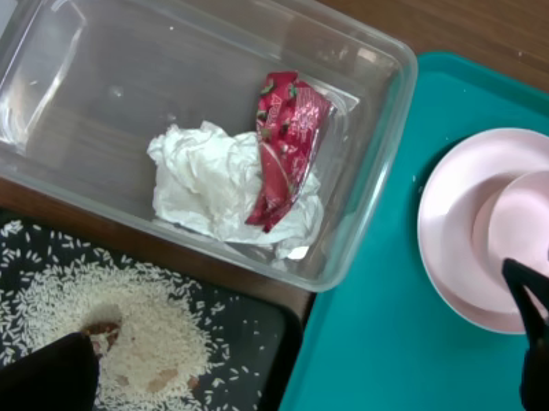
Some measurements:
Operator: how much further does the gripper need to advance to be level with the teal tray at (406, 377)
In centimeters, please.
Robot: 21.8 centimeters
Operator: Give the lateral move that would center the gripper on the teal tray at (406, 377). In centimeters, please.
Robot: right 8.6 centimeters
